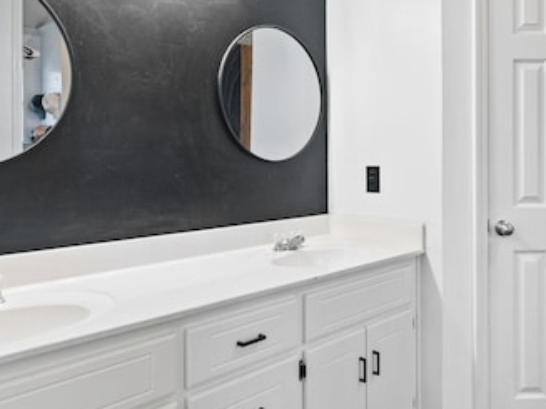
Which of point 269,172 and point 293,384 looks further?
point 269,172

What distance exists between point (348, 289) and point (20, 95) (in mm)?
1223

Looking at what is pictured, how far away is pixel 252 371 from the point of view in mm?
1494

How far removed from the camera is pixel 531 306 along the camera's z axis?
1988mm

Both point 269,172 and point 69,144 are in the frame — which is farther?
point 269,172

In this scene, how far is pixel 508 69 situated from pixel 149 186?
4.92 feet

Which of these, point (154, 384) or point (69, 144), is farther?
point (69, 144)

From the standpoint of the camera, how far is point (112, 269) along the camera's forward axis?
5.91 ft

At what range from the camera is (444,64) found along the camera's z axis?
194cm

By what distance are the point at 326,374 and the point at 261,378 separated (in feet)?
0.95

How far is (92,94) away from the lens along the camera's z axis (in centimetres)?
175

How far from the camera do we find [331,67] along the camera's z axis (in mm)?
2426

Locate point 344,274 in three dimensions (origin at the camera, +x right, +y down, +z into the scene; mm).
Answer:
(259, 245, 1733)

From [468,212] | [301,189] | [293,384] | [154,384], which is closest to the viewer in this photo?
[154,384]

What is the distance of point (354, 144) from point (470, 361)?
3.55 ft

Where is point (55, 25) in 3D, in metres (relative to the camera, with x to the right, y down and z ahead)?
(-0.68, -0.57, 1.66)

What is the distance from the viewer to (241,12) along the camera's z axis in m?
2.12

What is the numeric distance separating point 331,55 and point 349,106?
0.96 ft

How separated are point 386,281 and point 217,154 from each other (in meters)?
0.85

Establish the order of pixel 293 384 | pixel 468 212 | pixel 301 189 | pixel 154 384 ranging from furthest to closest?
pixel 301 189 → pixel 468 212 → pixel 293 384 → pixel 154 384

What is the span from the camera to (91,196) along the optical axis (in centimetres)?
176

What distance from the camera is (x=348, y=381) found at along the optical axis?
1.77 metres

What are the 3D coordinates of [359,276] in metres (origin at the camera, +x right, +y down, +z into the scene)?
(0.32, 0.26, 1.80)
